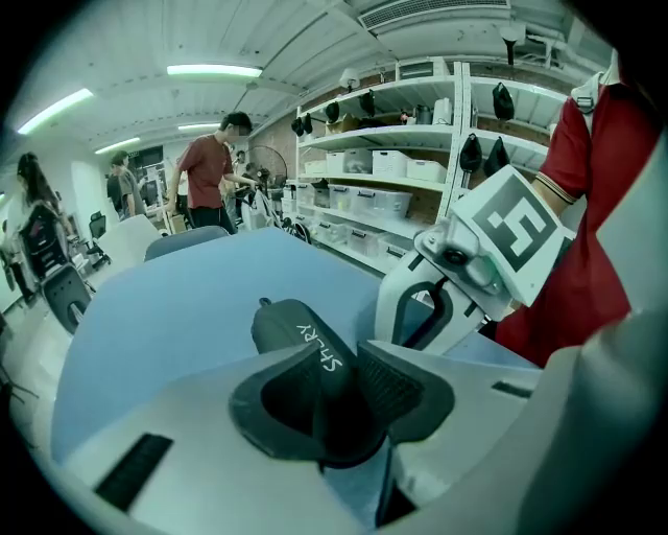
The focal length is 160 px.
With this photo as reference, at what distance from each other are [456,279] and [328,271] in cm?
23.0

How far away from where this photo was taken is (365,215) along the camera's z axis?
1525mm

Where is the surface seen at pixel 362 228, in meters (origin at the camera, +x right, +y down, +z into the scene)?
(0.312, -0.415, 1.709)

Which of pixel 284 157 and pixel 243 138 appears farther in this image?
pixel 243 138

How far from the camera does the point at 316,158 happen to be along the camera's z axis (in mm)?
1995

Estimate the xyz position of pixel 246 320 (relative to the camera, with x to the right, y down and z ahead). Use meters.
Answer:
(-0.121, 0.076, 0.195)

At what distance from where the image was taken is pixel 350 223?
183.1 centimetres

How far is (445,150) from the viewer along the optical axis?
1.08 metres

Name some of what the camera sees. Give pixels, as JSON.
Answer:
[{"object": "glasses case", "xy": [297, 329]}]

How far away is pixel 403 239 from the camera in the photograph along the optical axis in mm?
1489

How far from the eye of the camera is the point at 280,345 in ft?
0.38

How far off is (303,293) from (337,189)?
67.11 inches

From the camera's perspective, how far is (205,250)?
372mm

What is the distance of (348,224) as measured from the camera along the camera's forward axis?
1.85 metres

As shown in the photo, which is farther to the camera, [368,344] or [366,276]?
[366,276]

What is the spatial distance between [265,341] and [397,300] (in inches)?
4.70

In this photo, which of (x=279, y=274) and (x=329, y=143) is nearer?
(x=279, y=274)

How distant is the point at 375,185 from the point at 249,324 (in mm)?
1734
